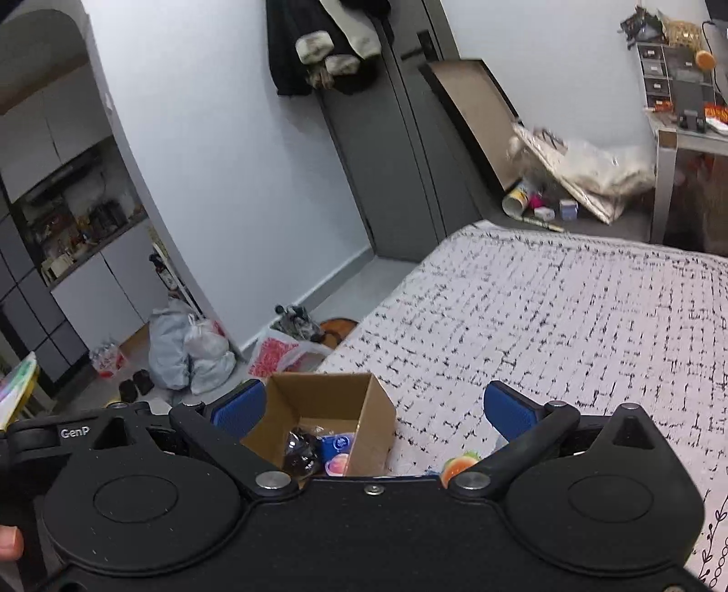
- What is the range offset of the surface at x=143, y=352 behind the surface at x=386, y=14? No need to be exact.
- Around 89 centimetres deeper.
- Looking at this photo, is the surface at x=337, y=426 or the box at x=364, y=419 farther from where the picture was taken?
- The surface at x=337, y=426 is further away.
